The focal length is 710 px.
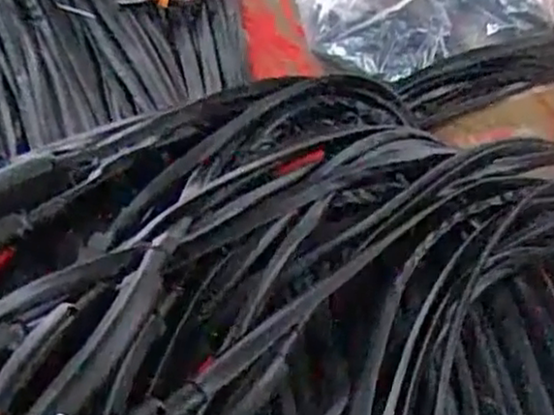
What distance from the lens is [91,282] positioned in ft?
2.171

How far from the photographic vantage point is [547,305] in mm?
759

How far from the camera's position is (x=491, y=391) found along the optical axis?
685 mm

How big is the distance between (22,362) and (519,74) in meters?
0.811

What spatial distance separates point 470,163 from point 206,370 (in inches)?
16.87

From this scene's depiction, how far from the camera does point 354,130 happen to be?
87.6 centimetres

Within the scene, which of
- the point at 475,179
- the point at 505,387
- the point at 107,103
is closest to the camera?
the point at 505,387

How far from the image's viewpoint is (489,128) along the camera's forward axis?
1044mm

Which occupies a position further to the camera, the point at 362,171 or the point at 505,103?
the point at 505,103

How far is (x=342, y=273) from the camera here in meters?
0.742

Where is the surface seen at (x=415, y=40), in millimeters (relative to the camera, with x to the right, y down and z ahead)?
(214, -258, 1080)

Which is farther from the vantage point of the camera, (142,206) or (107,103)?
(107,103)

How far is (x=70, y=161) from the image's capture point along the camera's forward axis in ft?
2.770

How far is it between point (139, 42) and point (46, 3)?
15.8 centimetres

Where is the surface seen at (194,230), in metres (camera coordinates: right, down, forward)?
(-0.081, 0.023, 0.719)

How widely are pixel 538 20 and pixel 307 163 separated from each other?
564 millimetres

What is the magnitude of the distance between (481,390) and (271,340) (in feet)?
0.698

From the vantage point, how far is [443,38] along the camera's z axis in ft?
3.574

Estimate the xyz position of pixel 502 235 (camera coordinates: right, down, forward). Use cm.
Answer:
(26.5, 3.3, 81.8)

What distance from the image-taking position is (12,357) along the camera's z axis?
62.2 centimetres

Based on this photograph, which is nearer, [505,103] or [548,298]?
[548,298]

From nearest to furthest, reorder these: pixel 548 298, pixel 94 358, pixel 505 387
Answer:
1. pixel 94 358
2. pixel 505 387
3. pixel 548 298

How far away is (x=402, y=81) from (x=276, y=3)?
0.289 metres
